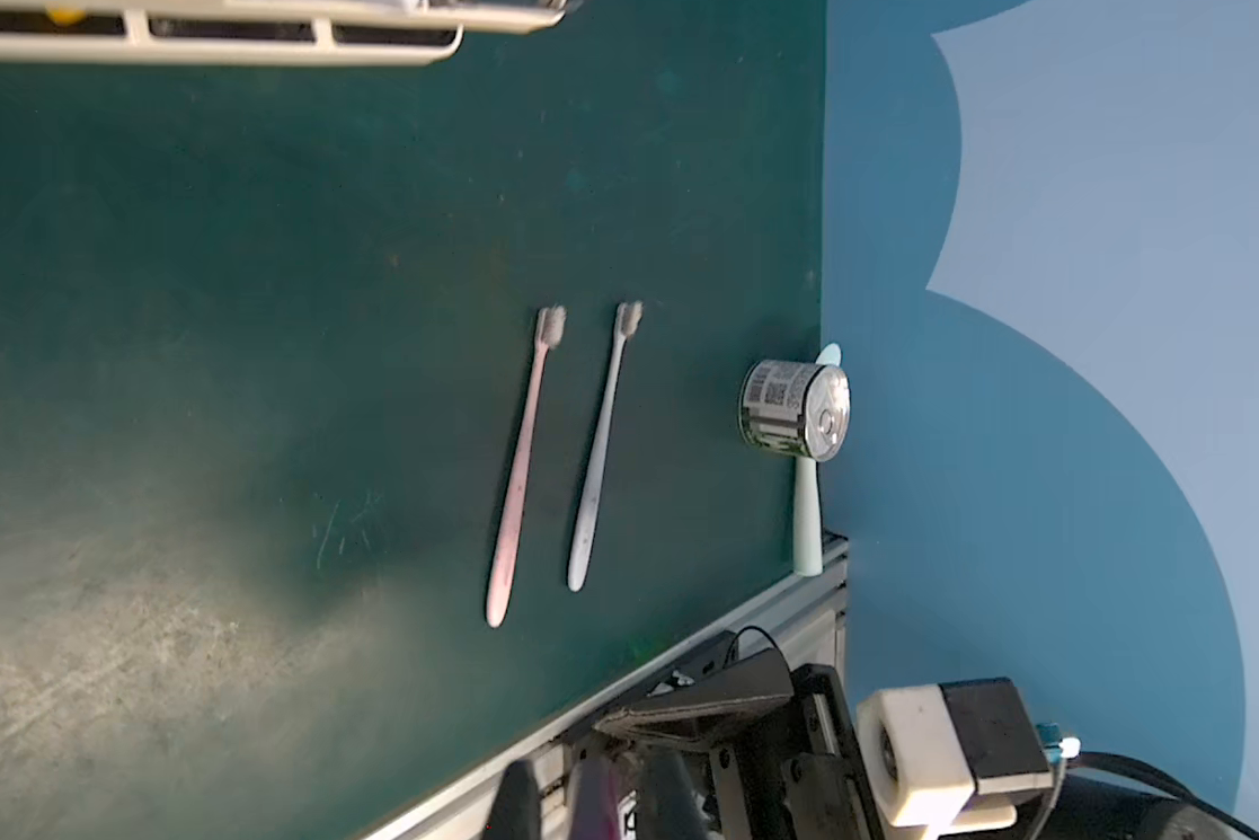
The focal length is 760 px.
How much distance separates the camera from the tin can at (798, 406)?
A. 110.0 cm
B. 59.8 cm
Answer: B.
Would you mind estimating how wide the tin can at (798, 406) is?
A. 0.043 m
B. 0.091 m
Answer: B.
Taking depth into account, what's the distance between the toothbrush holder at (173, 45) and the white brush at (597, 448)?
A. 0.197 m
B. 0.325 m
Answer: B.
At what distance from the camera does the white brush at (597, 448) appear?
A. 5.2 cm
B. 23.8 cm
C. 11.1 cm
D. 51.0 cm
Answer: D.
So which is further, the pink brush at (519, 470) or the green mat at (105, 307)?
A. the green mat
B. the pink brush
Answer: B.
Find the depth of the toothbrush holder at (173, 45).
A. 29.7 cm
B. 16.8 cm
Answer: A.
